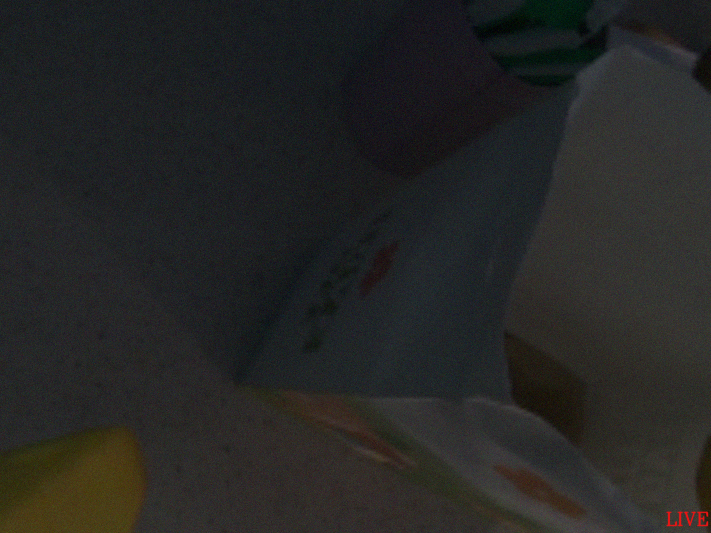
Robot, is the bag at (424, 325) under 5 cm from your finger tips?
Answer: No
